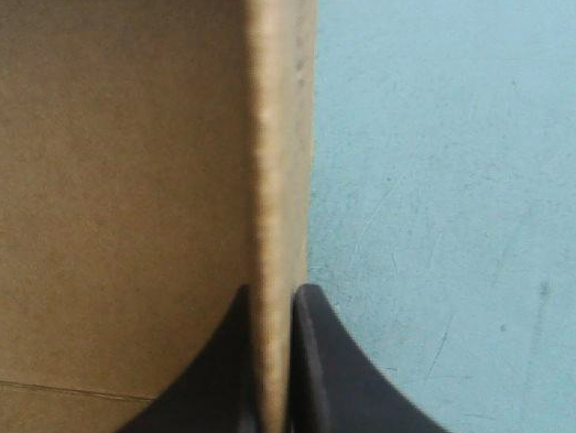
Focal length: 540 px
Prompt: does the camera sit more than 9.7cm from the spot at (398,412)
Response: no

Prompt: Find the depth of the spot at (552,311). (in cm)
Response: 35.6cm.

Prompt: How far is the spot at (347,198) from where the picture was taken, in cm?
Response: 36.9cm.

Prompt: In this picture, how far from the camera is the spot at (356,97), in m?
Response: It's roughly 0.386m from the lens.

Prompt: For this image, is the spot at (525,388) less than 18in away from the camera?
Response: yes

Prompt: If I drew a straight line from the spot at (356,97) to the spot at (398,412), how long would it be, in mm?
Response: My estimate is 332mm.

